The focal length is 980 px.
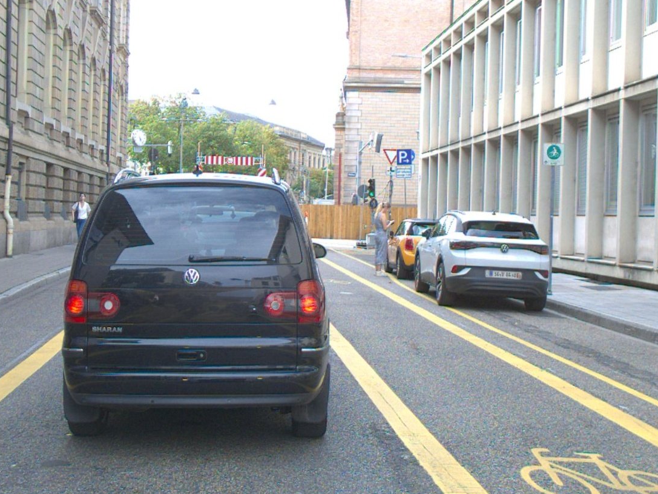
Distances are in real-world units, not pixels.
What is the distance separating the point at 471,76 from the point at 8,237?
19.5m

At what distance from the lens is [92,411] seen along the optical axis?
20.1ft

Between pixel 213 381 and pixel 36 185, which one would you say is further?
pixel 36 185

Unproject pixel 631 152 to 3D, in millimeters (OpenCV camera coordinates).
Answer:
(6593, -1983, 22033)

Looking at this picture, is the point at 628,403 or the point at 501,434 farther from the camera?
the point at 628,403

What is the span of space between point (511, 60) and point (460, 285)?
1646 cm

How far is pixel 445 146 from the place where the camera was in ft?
132

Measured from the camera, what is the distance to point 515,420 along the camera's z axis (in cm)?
760

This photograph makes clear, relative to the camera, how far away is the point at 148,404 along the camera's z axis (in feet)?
19.0

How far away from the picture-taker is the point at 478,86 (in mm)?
35520

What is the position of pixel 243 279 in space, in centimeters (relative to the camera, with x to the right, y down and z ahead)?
(-51, 18, 585)

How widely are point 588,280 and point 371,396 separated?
1555cm

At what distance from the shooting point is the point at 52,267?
75.5 ft

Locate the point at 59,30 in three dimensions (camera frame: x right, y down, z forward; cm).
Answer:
(-919, -704, 3251)

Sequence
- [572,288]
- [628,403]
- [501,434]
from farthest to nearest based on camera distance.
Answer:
[572,288] → [628,403] → [501,434]

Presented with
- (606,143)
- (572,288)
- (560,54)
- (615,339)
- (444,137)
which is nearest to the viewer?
(615,339)

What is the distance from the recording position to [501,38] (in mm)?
33513

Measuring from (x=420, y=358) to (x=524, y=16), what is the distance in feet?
69.4

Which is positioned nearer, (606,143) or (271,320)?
(271,320)

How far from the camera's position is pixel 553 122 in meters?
27.5

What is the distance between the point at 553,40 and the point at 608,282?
319 inches

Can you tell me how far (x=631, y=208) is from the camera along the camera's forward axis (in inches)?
868

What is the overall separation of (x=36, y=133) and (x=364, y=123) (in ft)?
123
